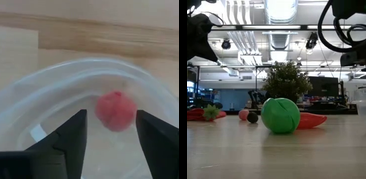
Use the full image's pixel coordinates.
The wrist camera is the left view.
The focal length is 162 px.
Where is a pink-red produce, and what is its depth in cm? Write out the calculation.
Pixel: (115, 110)
Edge pixels: (103, 94), (129, 126)
Span in the image = sqrt((129 - 103)**2 + (126 - 94)**2) = 41 px
Actual span ~ 3.7 cm
Distance from the camera = focal length * actual span / span in the image = 162 * 3.7 / 41 = 14.6 cm
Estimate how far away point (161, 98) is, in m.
0.150
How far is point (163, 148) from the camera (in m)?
0.073
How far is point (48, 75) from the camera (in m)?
0.134
